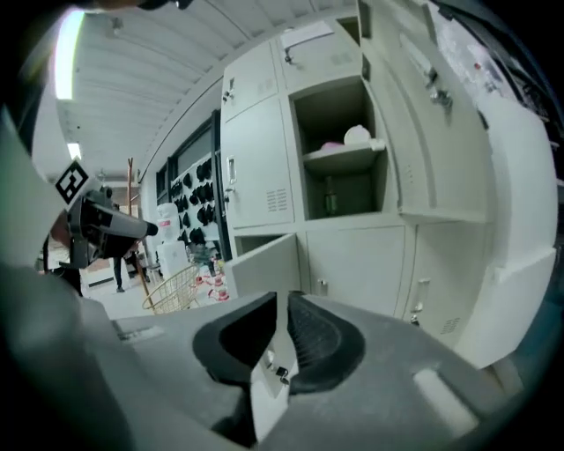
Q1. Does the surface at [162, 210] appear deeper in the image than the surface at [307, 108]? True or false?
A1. true

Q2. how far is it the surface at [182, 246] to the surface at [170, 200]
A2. 1642 mm

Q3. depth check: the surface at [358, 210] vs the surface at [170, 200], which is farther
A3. the surface at [170, 200]

